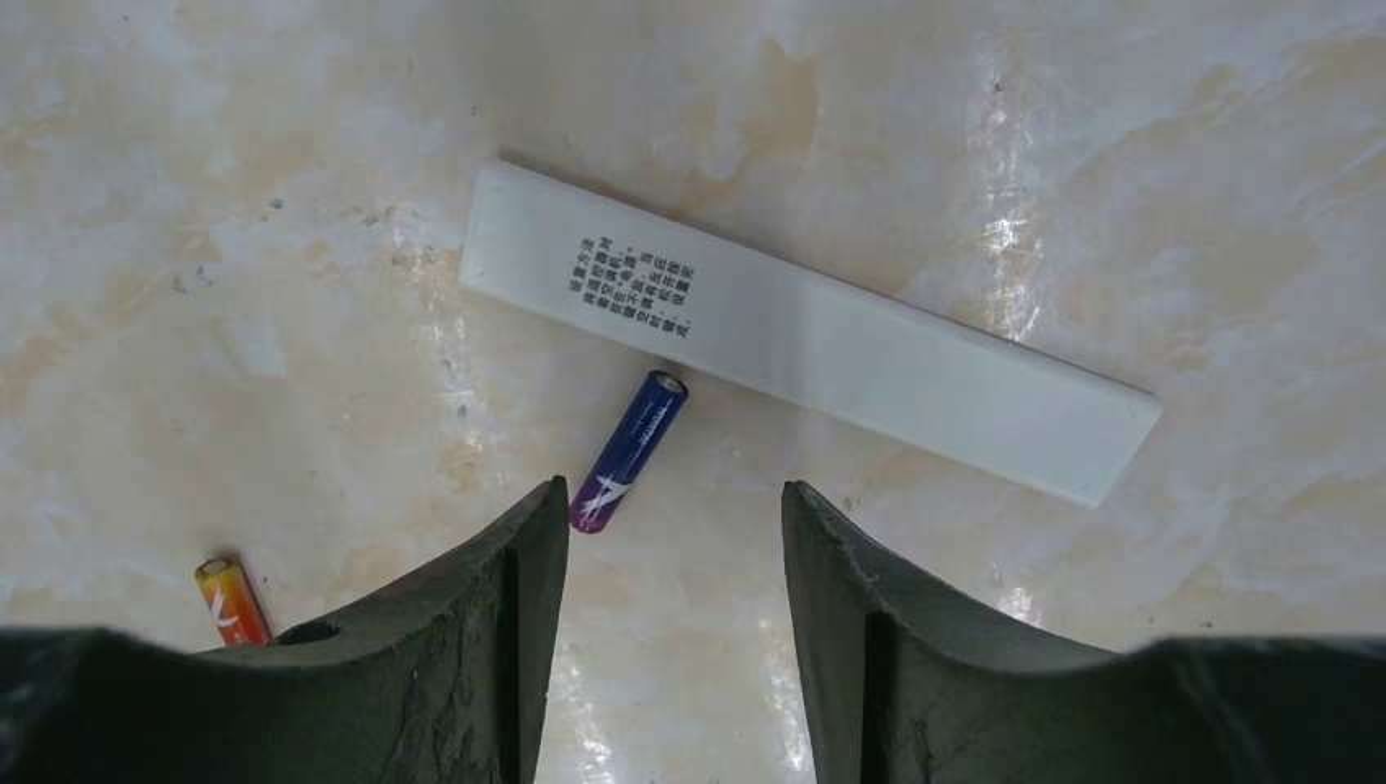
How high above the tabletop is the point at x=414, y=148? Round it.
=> 0 centimetres
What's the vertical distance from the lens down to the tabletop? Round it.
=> 15 centimetres
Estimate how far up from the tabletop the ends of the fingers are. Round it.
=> 2 centimetres
